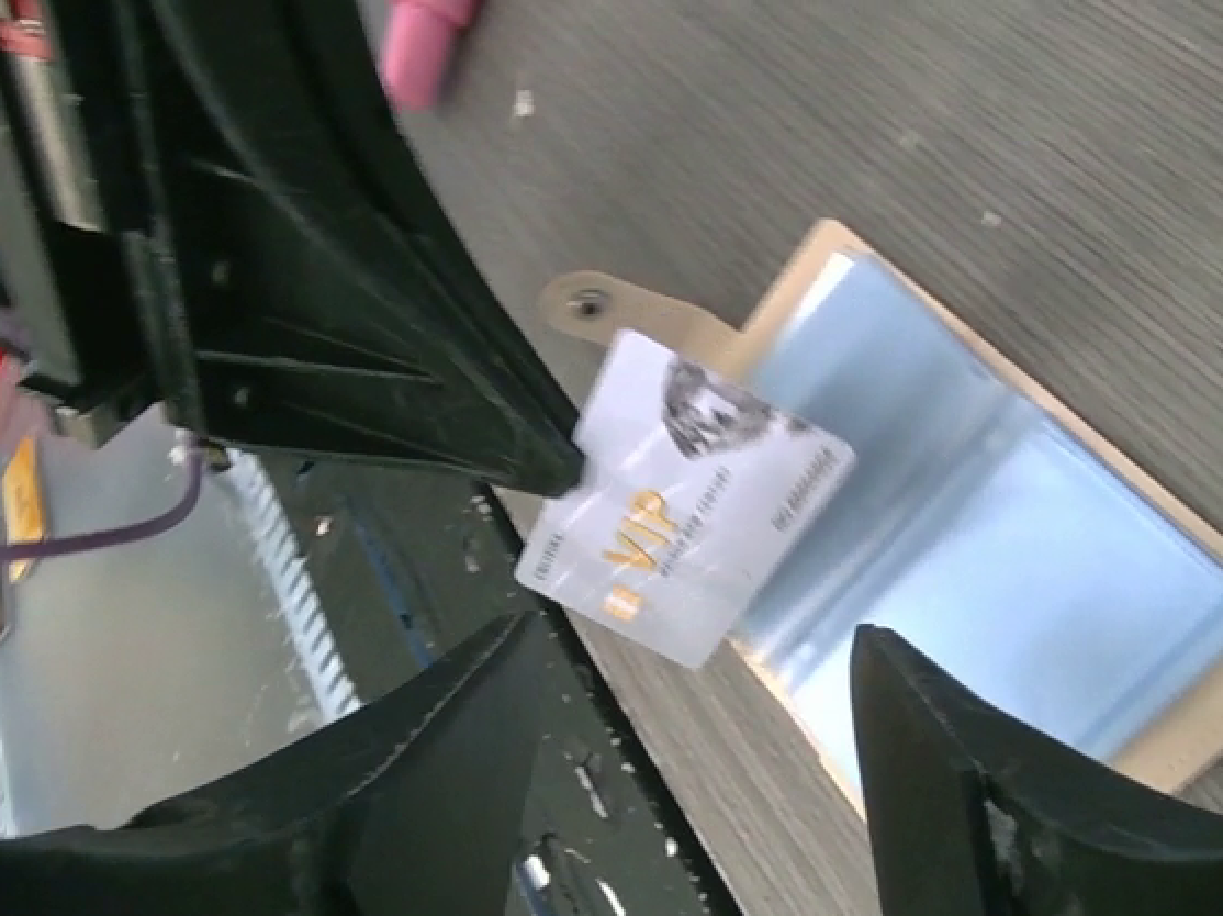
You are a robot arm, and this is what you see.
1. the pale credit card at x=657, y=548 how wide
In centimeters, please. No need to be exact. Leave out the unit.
5
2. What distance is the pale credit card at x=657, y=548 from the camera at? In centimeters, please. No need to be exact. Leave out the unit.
21
